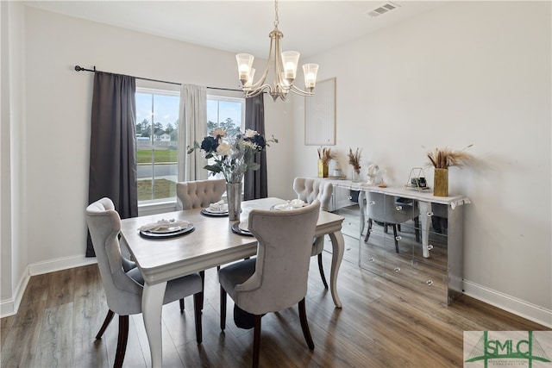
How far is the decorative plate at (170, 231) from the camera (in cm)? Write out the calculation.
Edges: (141, 236), (194, 227)
Physical span: about 37.7 cm
Span in the image = sqrt((194 - 141)^2 + (236 - 227)^2) = 54 px
Focal length: about 280 px
Distance from the camera = focal length * physical span / span in the image = 280 * 37.7 / 54 = 195.5 cm
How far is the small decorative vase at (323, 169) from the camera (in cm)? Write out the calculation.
Edges: (322, 160), (322, 177)
Physical span: about 25.0 cm
Span in the image = 177 - 160 = 17 px
Distance from the camera = focal length * physical span / span in the image = 280 * 25.0 / 17 = 411.8 cm
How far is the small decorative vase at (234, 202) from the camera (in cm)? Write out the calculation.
Edges: (234, 183), (234, 221)
Physical span: about 31.2 cm
Span in the image = 221 - 183 = 38 px
Distance from the camera = focal length * physical span / span in the image = 280 * 31.2 / 38 = 229.9 cm
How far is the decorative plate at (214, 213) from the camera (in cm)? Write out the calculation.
Edges: (200, 211), (228, 214)
Physical span: about 24.8 cm
Span in the image = sqrt((228 - 200)^2 + (214 - 211)^2) = 28 px
Distance from the camera = focal length * physical span / span in the image = 280 * 24.8 / 28 = 248.0 cm
